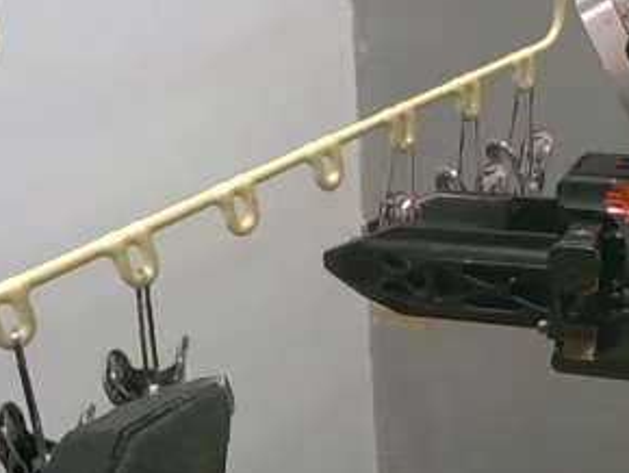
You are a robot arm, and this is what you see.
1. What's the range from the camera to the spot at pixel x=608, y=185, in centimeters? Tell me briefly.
20.3 cm or so.
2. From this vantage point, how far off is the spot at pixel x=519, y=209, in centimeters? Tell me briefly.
Depth: 23.0 cm.
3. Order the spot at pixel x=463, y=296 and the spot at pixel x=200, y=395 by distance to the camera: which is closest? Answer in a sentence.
The spot at pixel x=200, y=395 sits closer.
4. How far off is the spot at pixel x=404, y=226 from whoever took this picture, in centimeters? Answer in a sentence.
Its depth is about 23.0 cm.
